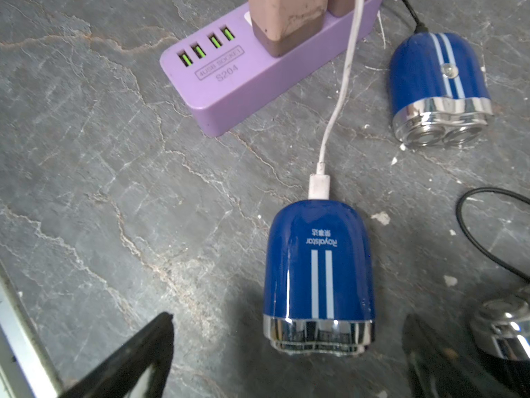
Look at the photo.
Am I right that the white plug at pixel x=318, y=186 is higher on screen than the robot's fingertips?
Yes.
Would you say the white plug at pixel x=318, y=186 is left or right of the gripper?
Right.
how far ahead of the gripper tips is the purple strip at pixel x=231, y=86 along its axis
About 85 millimeters.
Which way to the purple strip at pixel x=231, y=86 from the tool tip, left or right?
Left.
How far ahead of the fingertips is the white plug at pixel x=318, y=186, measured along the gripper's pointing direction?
About 61 millimeters.
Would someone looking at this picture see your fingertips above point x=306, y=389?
Yes.
